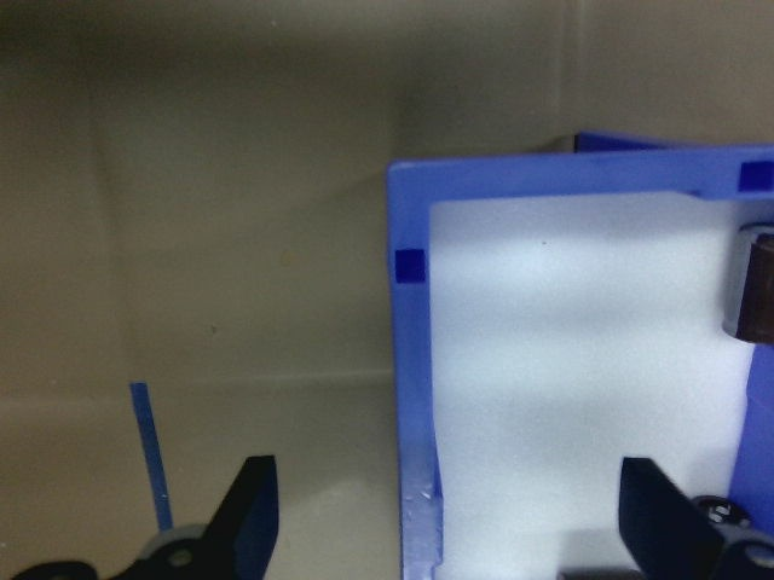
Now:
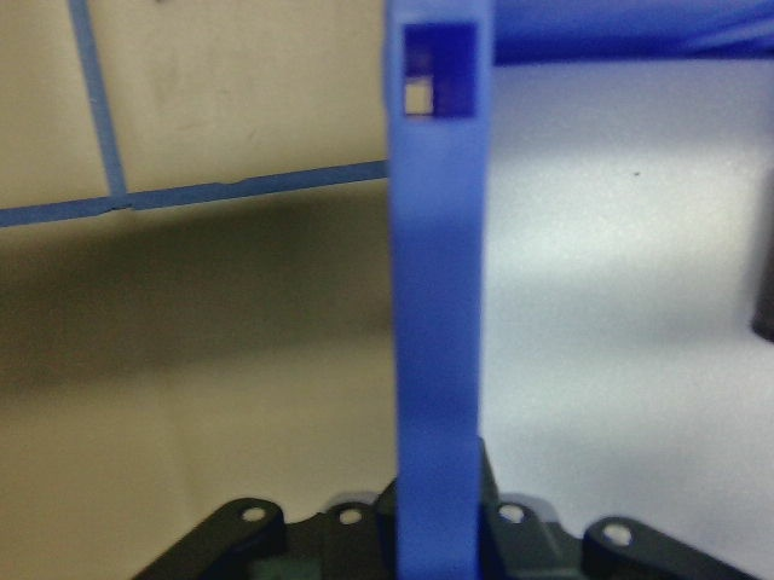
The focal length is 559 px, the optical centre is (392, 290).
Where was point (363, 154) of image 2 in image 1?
out of view
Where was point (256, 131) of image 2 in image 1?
out of view
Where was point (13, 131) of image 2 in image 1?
out of view
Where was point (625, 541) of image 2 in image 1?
on the gripper
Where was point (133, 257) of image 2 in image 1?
out of view
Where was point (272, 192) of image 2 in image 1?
out of view
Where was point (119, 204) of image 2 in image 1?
out of view
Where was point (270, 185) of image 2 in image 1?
out of view
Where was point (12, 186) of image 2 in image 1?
out of view
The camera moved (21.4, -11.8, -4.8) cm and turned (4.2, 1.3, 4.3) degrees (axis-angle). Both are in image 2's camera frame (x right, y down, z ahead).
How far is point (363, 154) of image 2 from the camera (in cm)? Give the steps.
Match in image 1: out of view, so can't triangulate
Depth by eye ≈ 30.9 cm
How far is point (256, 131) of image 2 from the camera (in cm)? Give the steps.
Match in image 1: out of view, so can't triangulate
Depth by eye ≈ 30.3 cm
